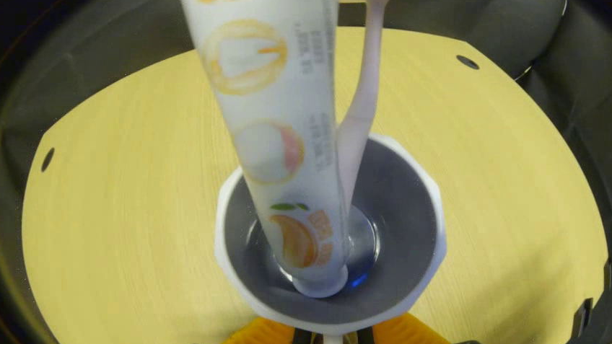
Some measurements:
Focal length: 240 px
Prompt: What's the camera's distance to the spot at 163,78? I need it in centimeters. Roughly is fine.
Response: Roughly 28 cm from the viewpoint.

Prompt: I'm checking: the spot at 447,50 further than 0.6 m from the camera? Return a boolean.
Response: false

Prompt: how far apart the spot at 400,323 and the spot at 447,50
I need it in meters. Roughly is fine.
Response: roughly 0.51 m

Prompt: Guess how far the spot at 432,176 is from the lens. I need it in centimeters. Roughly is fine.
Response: The camera is 20 cm from the spot at 432,176.

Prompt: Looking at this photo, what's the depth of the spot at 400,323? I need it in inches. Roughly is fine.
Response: That's 3 in.

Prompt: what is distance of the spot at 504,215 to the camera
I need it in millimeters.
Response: It's 174 mm away.

